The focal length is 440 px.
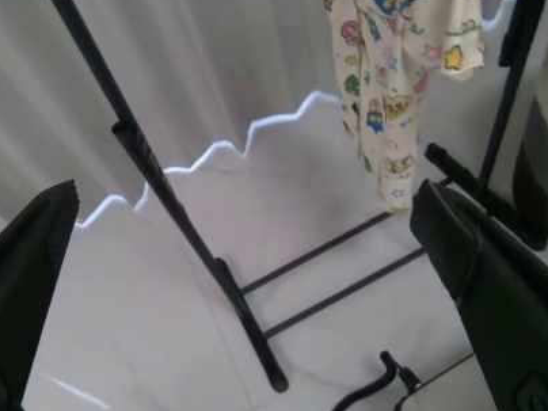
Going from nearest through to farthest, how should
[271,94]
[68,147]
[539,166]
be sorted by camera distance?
[539,166] < [68,147] < [271,94]

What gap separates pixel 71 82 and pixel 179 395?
0.880 m

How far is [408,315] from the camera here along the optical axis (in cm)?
112.6

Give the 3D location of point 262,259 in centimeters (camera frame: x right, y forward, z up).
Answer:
(-3.6, 127.7, -15.8)

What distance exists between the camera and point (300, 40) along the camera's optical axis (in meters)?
1.385

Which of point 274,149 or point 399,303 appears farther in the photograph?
point 274,149

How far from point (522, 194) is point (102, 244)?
1211 mm

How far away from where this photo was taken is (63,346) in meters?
1.212

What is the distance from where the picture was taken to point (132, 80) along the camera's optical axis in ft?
3.976

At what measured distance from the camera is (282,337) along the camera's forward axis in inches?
44.98

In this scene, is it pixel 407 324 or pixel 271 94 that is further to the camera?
pixel 271 94

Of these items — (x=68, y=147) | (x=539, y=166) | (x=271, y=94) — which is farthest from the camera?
(x=271, y=94)

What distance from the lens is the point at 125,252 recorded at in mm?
1367

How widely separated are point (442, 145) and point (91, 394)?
123.6cm

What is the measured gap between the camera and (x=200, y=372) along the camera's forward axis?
1123 mm

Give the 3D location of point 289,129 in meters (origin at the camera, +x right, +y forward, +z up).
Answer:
(0.051, 1.553, 0.264)

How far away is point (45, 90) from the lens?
109.5 cm

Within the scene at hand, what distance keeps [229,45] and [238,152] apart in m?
0.381

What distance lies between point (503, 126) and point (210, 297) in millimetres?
834

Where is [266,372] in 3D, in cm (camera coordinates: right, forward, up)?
(-2.0, 107.2, -40.8)

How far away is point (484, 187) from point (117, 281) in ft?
3.517

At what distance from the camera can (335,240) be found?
126.5cm

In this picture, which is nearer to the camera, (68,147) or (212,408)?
(212,408)
